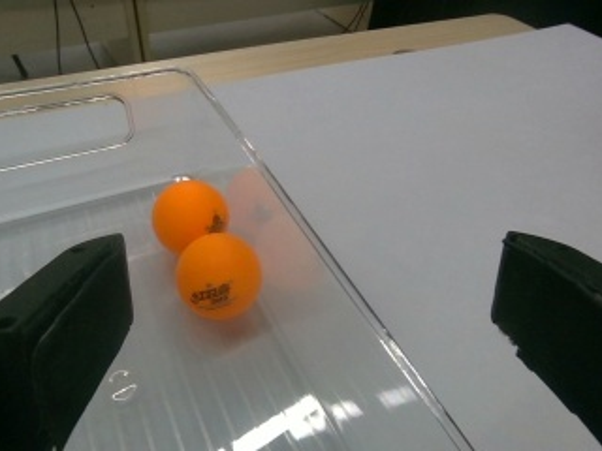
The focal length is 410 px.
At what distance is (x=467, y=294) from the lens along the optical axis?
0.784 feet

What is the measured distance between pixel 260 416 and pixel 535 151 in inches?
12.15

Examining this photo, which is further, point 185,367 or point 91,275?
point 185,367

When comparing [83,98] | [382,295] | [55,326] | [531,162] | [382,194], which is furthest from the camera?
[531,162]

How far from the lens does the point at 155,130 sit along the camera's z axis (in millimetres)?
240

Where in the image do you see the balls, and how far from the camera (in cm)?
(205, 250), 18.0 cm

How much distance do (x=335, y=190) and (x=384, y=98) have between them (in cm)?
14.1

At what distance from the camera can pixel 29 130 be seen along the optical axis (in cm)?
28.2

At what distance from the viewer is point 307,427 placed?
0.584 feet

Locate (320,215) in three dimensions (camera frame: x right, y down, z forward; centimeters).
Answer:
(1.2, -0.7, 26.7)

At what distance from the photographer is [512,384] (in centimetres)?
20.6

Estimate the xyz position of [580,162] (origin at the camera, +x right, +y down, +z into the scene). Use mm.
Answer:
(226, -51, 347)

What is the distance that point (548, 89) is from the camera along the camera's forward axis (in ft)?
1.416

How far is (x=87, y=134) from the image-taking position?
0.290 meters

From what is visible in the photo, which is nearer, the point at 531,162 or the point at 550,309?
the point at 550,309

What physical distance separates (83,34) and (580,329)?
57.90 inches

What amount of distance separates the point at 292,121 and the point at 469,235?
0.527 feet

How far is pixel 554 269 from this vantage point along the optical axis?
0.256 feet
